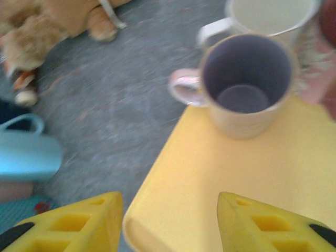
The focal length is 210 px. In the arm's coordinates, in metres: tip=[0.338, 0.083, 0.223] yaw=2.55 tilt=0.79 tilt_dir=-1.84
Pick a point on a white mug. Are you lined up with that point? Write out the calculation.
White mug: pixel (267, 15)
Spot straight below the gripper: (216, 190)
Gap right in the image ~ 0.076 m
Gap up in the image ~ 0.182 m
Image right, in the arm's axes = (cos(yaw), sin(yaw)) = (cos(2.55), sin(2.55)) = (-0.830, 0.558)
Image up, in the arm's axes = (-sin(yaw), cos(yaw)) = (-0.558, -0.830)
Move = gap right * image right + gap up * image up = 0.076 * (-0.830, 0.558) + 0.182 * (-0.558, -0.830) = (-0.165, -0.109) m
Target = tip + move = (0.338, 0.083) + (-0.165, -0.109) = (0.173, -0.026) m
Distance to move = sqrt((-0.165)**2 + (-0.109)**2) = 0.198 m
Lined up (within 0.02 m)? 0.198 >= 0.02, so no
